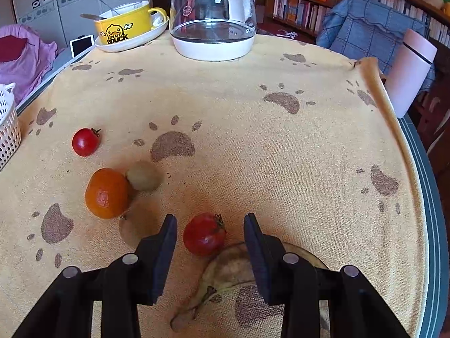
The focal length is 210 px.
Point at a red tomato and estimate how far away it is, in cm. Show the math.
Pixel: (204, 238)
Edge pixels: (183, 230), (225, 238)
Span in the image = √((225 - 183)² + (238 - 230)²) = 43 px
True span ≈ 2.8 cm
Distance from the camera = focal length × true span / span in the image = 210 × 2.8 / 43 = 13.7 cm
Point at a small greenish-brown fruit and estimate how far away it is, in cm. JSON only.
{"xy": [143, 175], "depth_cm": 15.8}
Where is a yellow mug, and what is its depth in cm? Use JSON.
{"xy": [125, 26], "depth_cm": 32.9}
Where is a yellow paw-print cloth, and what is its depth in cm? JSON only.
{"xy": [245, 153], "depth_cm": 19.3}
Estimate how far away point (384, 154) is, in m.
0.192
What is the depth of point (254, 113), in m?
0.224
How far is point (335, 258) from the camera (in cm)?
13.2
